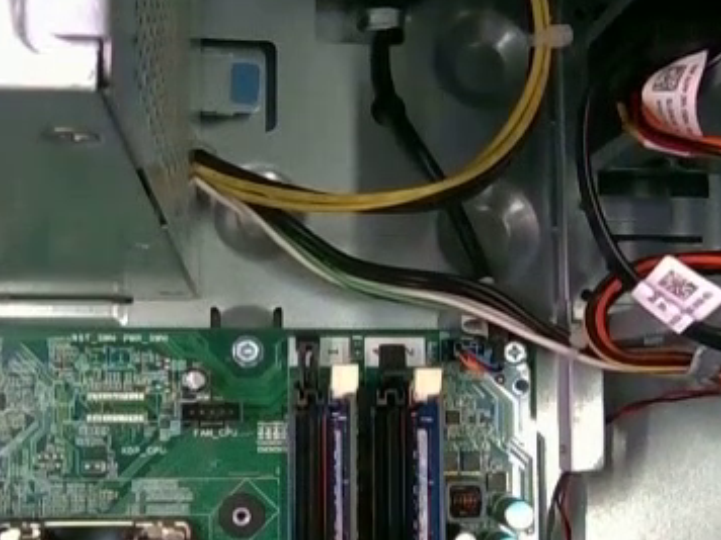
Query: Range to the point at (181,334)? [cm] Roughly is fine.
Result: Roughly 21 centimetres from the viewpoint.
Query: Depth reading at the point at (661,110)? [cm] Roughly is fine.
Result: Depth: 18 centimetres.
Query: How far away does the point at (584,389) sit from the point where this was shot? [cm] Roughly is fine.
Result: About 23 centimetres.
Query: Determine whether the point at (77,518) is positioned farther from the camera than the point at (278,170). Write 1 for yes and 0 for no.
Result: 0
